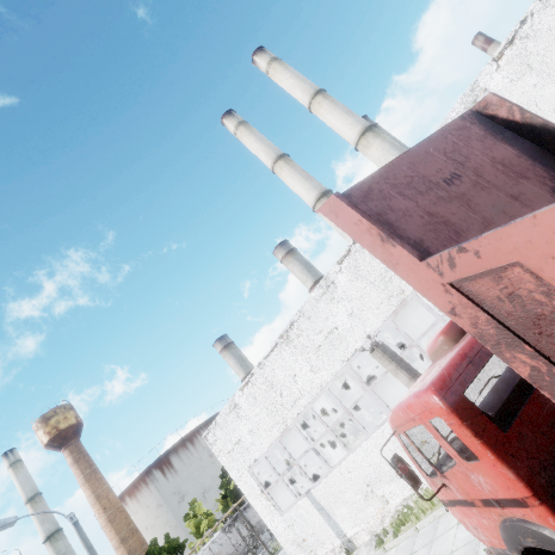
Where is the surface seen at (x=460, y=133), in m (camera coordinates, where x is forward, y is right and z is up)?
(4.73, 2.40, 1.90)

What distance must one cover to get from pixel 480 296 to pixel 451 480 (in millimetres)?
3658

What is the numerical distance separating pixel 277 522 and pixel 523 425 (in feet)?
55.6

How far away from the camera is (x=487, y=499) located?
4826 millimetres

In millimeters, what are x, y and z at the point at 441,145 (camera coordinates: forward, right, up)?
(4577, 2073, 1676)

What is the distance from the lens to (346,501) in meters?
15.8

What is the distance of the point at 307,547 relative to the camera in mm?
17433

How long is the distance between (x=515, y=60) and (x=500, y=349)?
35.6ft

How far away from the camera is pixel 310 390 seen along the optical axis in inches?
628

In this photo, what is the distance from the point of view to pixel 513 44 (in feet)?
32.7

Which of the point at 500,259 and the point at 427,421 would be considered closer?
the point at 500,259

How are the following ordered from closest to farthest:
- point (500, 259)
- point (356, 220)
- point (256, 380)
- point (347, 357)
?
point (500, 259)
point (356, 220)
point (347, 357)
point (256, 380)

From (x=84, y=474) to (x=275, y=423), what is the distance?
76975 millimetres

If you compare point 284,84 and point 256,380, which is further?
point 284,84

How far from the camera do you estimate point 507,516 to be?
15.3 ft

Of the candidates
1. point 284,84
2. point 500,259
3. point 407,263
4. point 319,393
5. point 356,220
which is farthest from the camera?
point 284,84

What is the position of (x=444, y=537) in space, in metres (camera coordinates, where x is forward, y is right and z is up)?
(10.48, 4.59, -7.03)

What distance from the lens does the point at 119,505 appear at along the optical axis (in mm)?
76652

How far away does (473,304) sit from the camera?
2996 mm

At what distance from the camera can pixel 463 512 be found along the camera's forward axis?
5.60 meters

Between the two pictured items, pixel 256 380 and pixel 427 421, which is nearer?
pixel 427 421

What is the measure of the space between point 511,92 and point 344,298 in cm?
846

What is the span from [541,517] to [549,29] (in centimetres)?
1163
